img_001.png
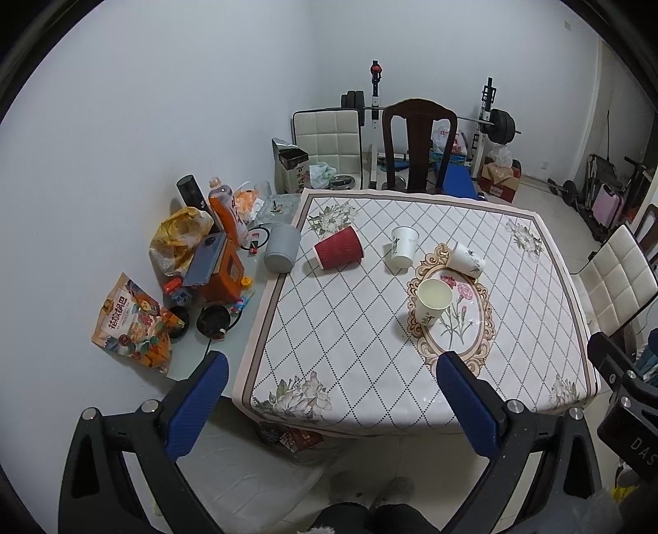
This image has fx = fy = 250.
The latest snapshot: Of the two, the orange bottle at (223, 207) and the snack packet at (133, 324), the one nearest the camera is the snack packet.
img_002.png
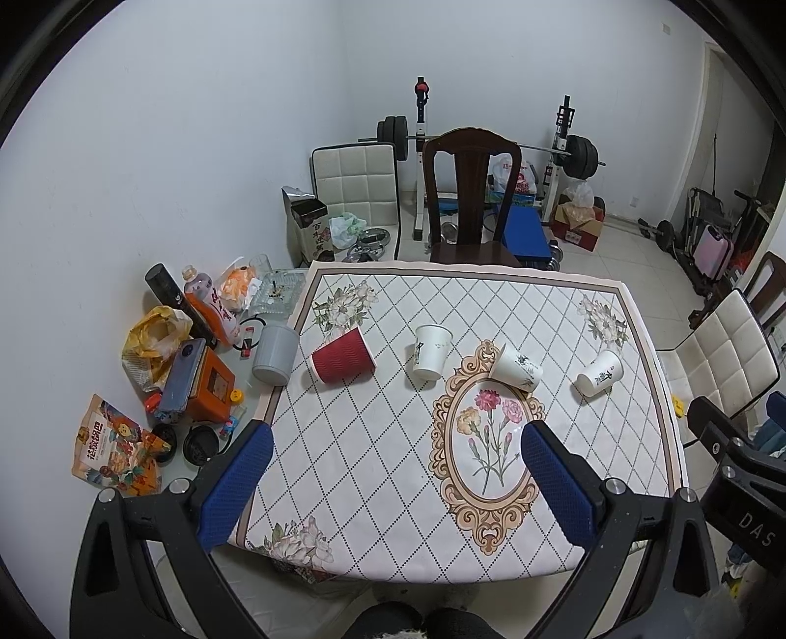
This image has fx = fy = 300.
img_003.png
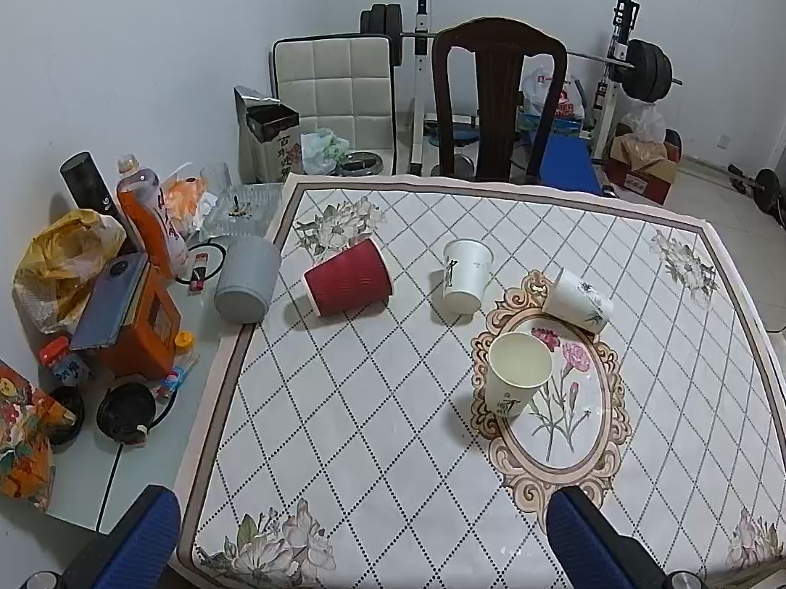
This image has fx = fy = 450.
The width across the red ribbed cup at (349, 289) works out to 106mm.
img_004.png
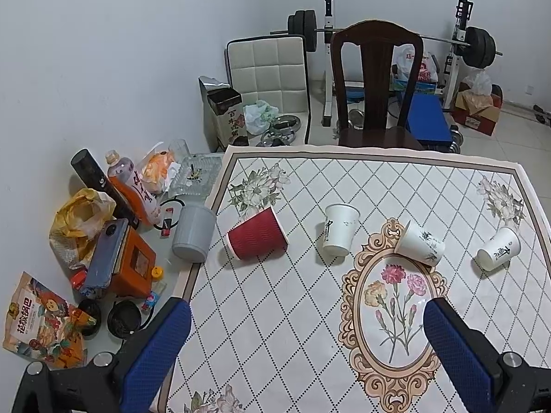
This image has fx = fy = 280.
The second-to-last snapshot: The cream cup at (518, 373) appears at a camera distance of 461mm.
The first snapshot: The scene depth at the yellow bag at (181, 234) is 549mm.
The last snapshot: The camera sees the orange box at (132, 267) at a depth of 496mm.
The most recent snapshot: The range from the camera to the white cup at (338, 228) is 547mm.
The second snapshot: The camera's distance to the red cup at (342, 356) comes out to 540mm.
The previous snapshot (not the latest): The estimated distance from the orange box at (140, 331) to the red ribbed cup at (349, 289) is 278mm.
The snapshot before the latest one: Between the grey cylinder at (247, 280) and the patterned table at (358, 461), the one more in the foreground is the patterned table.
